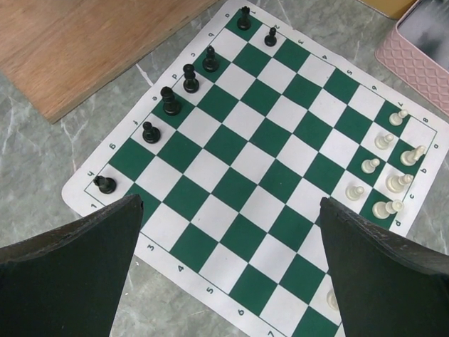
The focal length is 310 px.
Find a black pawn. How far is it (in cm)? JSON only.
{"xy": [106, 183], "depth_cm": 31.1}
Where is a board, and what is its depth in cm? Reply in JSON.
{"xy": [265, 144], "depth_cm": 35.3}
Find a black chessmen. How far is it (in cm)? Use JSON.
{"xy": [191, 83], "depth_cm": 35.4}
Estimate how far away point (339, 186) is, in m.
0.347
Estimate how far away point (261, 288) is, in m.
0.311
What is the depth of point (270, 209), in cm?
33.3
